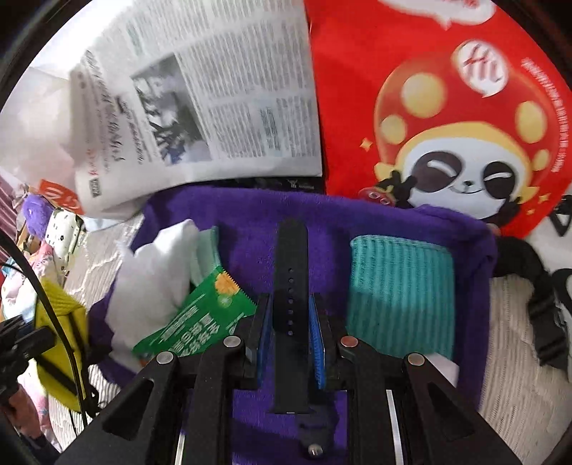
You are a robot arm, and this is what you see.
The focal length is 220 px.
Tell me if the point seen at (291, 264) is farther away than the point seen at (250, 214). Answer yes or no.
Answer:
No
Check which of the spot at (385, 233) and the spot at (398, 342) is farther from the camera.
Answer:
The spot at (385, 233)
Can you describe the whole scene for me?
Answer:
A purple container sits on a pale woven-looking surface, holding a slim black object, a green packet, a white cloth and a folded teal cloth. Behind it are a sheet of newspaper and a bright red item printed with a cartoon face wearing dark glasses. Your black gripper reaches in from the bottom, and other colourful items and black straps lie around the edges.
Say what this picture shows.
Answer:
Your black gripper is reaching over a purple container holding a long black remote-like object, a green packet and some cloths, with a newspaper and a red cartoon-printed item behind it.
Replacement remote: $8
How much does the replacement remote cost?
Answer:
It costs $8.
Guess how far the green packet seen at (193, 322) is from the lens. (in m) No need to be exact.
Answer:
0.15 meters
depth from camera for the teal cloth seen at (400, 289)
(in m) No need to be exact.
Answer:
0.14 meters
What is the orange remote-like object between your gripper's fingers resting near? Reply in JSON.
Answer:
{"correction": "The remote-like object is black, not orange", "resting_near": "a green packet and a folded teal cloth"}
